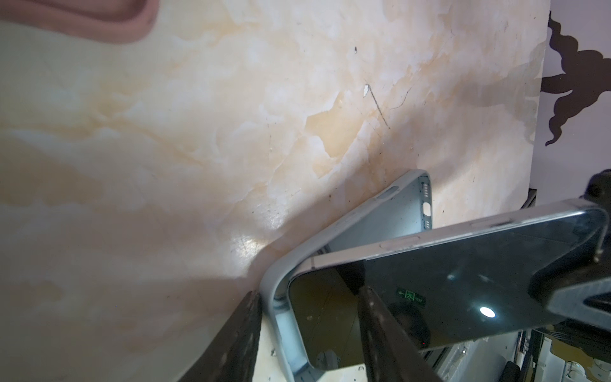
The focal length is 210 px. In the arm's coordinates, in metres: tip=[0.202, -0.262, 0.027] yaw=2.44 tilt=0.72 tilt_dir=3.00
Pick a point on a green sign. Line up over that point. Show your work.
Green sign: at (409, 295)
Where the gripper would land: (303, 301)
Error right in the picture ≈ 0.043 m
Error up in the picture ≈ 0.000 m
Picture right, in the arm's axes = (cos(yaw), sin(yaw)) = (cos(2.44), sin(2.44)) = (-0.764, 0.645)
Picture up, in the arm's axes = (-sin(yaw), cos(yaw)) = (-0.645, -0.764)
Move = error right * picture right + error up * picture up = 0.043 * (-0.764, 0.645) + 0.000 * (-0.645, -0.764) = (-0.033, 0.028) m
Goal = tip + move = (0.202, -0.262) + (-0.033, 0.028) = (0.169, -0.234) m
Distance to move = sqrt((-0.033)^2 + 0.028^2) = 0.043 m
Lined up before moving (within 0.02 m)? 0.043 >= 0.02, so no
